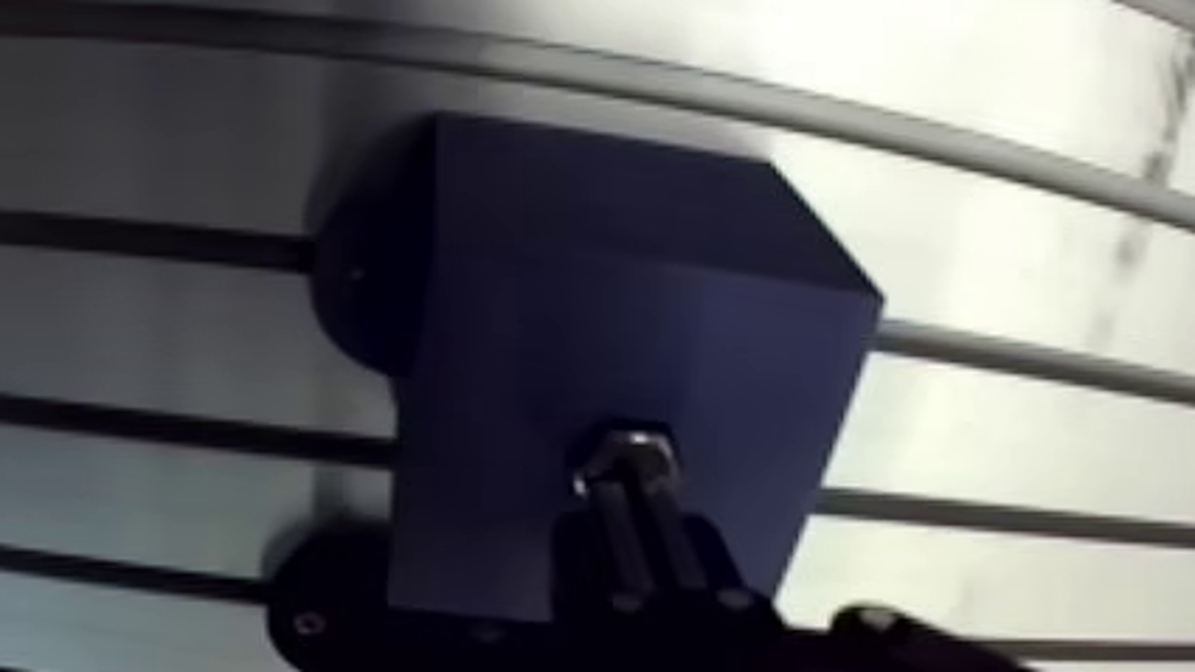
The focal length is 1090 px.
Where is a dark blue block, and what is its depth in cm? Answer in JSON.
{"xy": [650, 293], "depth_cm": 16.5}
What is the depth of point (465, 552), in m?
0.192
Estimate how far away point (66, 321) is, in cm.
24.6
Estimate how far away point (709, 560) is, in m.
0.154
